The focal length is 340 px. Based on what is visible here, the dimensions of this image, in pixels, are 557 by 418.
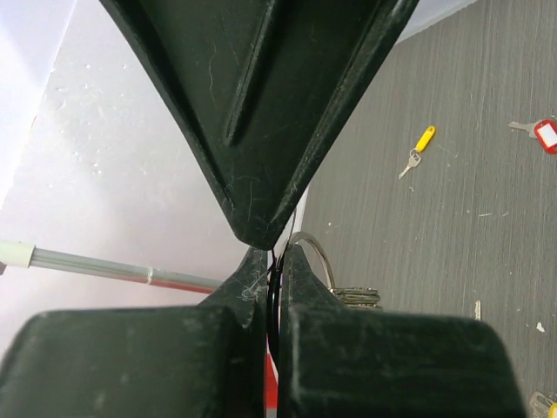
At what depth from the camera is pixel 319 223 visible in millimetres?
771

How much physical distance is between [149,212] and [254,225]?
2.067ft

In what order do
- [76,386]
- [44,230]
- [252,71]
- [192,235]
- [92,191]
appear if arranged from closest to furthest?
[76,386] → [252,71] → [44,230] → [92,191] → [192,235]

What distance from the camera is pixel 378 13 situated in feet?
0.231

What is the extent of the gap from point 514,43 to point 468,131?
0.137 metres

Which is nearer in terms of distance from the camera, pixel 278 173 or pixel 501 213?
pixel 278 173

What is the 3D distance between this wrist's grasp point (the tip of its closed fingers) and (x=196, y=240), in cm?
60.4

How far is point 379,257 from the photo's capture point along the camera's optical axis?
601 mm

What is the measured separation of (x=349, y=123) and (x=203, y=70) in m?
0.734

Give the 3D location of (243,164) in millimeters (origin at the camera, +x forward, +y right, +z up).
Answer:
(92, -10, 13)

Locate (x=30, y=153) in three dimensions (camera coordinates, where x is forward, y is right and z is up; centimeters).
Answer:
(58.0, -42.8, 9.8)

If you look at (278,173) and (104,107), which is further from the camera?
(104,107)

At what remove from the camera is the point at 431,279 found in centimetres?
50.7

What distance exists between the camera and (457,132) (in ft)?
1.754

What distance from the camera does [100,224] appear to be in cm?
63.4

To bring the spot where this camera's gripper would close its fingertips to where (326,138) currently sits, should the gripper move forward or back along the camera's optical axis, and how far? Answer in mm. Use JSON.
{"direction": "back", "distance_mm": 64}

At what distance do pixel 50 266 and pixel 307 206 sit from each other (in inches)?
22.14

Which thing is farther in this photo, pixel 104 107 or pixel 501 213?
pixel 104 107

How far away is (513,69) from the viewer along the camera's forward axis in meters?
0.485

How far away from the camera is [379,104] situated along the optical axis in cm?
70.8

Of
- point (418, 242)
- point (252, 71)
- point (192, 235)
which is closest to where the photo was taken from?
point (252, 71)

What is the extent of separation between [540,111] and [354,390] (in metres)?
0.549

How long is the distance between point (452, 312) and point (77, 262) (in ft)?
1.585

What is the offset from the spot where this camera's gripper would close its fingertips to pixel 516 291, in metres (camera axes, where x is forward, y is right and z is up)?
(0.260, 0.291, -0.081)

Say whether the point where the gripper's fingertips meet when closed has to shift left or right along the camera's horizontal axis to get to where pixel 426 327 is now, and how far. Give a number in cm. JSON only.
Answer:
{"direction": "right", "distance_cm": 1.7}

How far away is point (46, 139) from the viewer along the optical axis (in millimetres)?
592

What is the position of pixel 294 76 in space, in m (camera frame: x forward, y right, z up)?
(0.079, 0.004, 0.031)
